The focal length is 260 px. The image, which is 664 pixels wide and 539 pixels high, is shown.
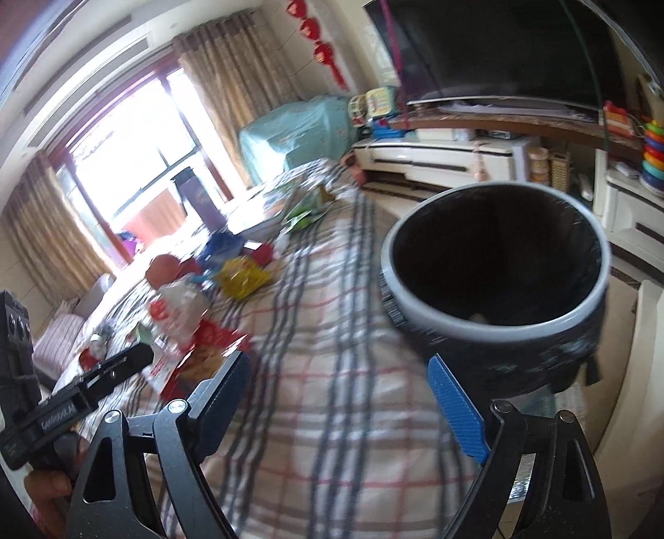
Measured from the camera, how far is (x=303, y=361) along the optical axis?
0.647 feet

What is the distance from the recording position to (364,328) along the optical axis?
190 mm

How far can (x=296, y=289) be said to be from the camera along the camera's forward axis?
268 millimetres

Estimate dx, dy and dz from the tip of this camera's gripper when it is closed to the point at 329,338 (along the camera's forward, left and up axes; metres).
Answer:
(0.074, 0.007, -0.006)

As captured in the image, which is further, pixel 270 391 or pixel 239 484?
pixel 270 391

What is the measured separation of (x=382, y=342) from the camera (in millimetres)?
178

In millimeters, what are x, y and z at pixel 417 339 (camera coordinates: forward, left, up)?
(165, -54, -37)

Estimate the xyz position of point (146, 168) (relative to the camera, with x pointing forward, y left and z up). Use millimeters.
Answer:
(2673, 2793, 1708)

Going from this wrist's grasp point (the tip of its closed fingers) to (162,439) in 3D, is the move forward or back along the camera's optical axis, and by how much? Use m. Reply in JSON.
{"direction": "back", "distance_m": 0.077}

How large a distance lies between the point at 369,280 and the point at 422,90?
140.9 centimetres

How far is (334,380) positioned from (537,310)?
259mm

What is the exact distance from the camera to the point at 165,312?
243 mm

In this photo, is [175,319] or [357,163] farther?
[357,163]

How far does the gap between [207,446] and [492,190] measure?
315 mm

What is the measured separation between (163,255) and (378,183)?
1.52 m

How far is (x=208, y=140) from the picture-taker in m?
1.99

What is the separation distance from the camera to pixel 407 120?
1084mm

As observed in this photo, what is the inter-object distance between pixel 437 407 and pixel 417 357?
0.133 ft

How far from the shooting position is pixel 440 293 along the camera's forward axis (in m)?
0.28

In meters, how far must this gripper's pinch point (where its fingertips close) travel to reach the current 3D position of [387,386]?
0.05

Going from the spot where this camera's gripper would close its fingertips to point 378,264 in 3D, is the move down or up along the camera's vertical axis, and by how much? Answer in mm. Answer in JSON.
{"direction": "up", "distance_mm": 58}

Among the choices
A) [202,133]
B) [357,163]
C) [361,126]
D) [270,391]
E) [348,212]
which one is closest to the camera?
[270,391]

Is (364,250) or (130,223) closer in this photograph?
(364,250)

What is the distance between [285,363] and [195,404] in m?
0.13

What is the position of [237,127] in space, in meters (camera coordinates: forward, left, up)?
(1.982, 0.957, 1.527)

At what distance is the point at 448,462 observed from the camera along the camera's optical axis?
11.5 centimetres

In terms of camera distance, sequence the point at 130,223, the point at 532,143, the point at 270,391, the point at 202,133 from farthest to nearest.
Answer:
the point at 130,223 → the point at 202,133 → the point at 532,143 → the point at 270,391
